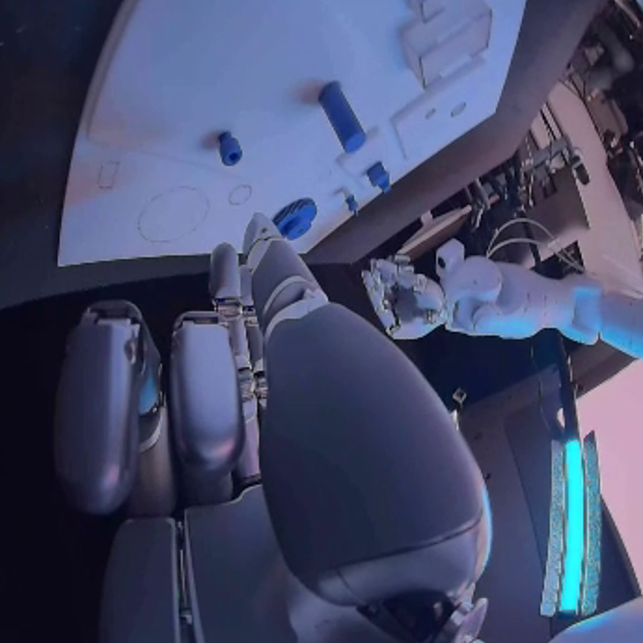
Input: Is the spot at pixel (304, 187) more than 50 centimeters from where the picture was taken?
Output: no
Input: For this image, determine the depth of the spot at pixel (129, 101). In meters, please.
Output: 0.085 meters from the camera.
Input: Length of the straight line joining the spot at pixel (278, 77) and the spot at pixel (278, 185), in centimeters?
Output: About 11.1 centimeters apart.
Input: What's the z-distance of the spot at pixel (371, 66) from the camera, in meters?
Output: Roughly 0.148 meters from the viewpoint.
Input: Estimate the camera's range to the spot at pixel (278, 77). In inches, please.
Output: Estimated at 5.0 inches.
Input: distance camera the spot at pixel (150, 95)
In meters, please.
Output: It's about 0.090 meters away.
